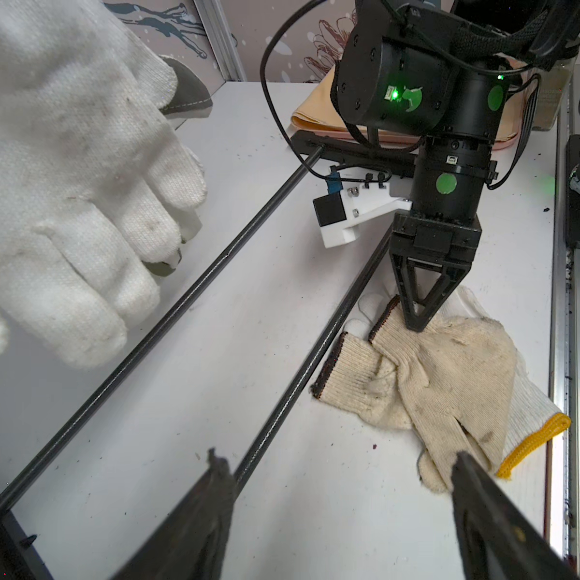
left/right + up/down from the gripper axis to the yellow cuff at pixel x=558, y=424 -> right by 17.6 cm, then down by 12.4 cm
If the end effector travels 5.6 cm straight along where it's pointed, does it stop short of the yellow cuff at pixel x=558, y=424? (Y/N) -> Y
